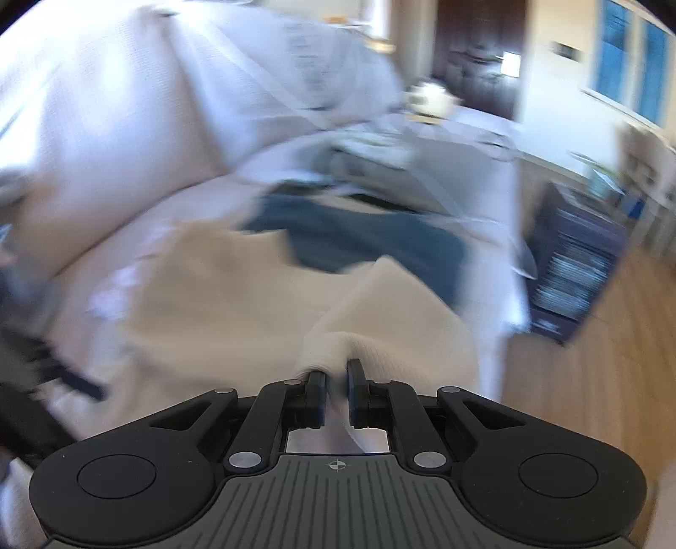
Need to know how much deeper the spot at pixel (541,384) is than the spot at pixel (104,416). Use cm. Round it. Reply in plain English. About 50 centimetres.
Need depth of the spot at pixel (219,139) from the camera. Use cm. Round it. Reply in plain English. The camera is 64 centimetres from the spot at pixel (219,139).
Range to the spot at pixel (551,135), in cm? Round it. Reply in plain English. About 243 centimetres.
how much further back is the spot at pixel (544,78) compared to the spot at pixel (535,351)
Use cm. Round it. Reply in plain English. Estimated 133 centimetres.
Compute the depth of the spot at pixel (173,214) in camera coordinates. Use cm. Round it. Reply in plain English. About 50 centimetres from the camera.
How far would I have to move to get from the spot at pixel (173,214) to the spot at pixel (551,135) in a straight line, in cm? Round it. Reply in plain English. It comes to 350 centimetres.
